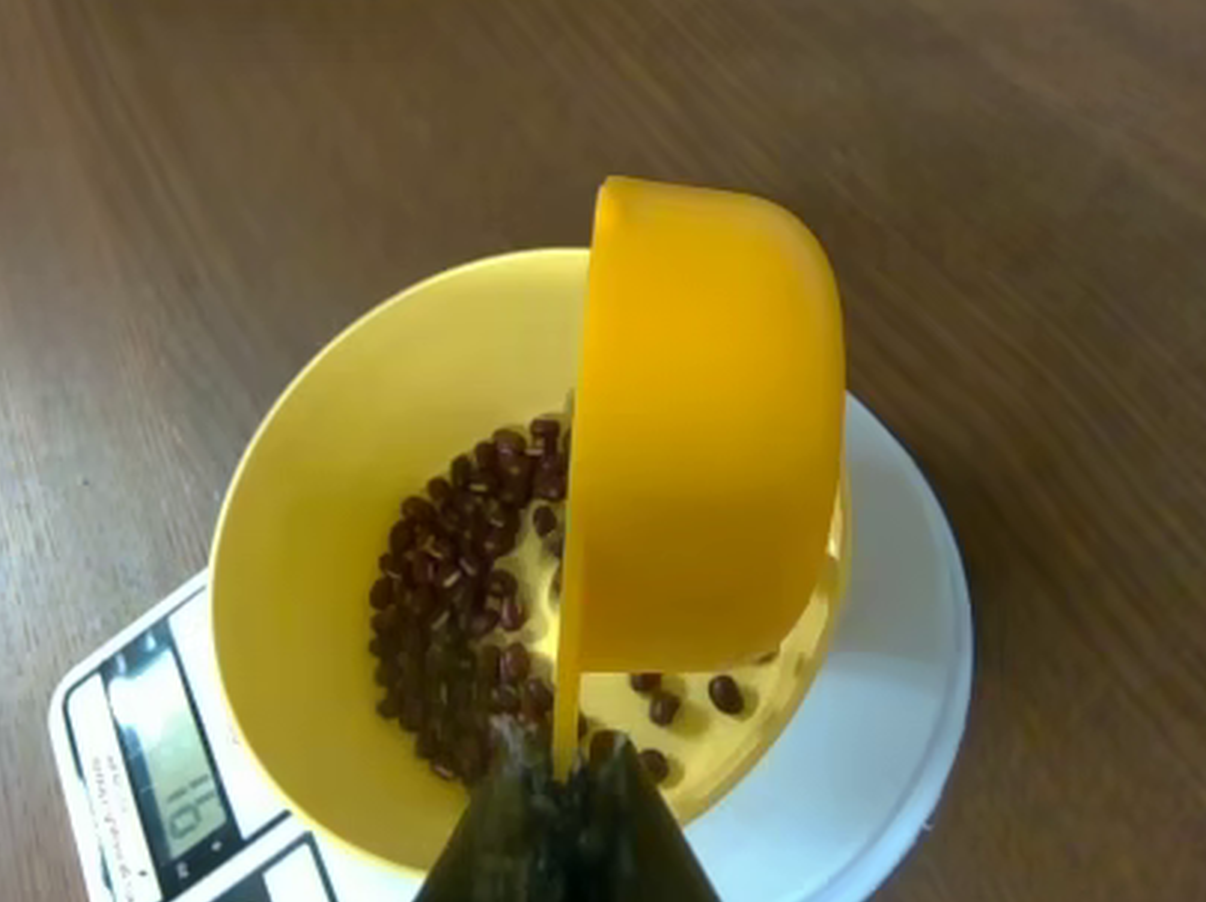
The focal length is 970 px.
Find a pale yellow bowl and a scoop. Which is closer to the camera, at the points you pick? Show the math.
Pale yellow bowl: pixel (448, 367), depth ≈ 21.7 cm
Scoop: pixel (713, 376), depth ≈ 10.7 cm
Depths: 10.7 < 21.7
Closer: scoop
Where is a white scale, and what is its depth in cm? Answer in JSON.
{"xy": [221, 885], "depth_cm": 22.3}
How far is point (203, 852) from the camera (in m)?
0.228
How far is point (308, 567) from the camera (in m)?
0.203
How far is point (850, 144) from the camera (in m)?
0.302
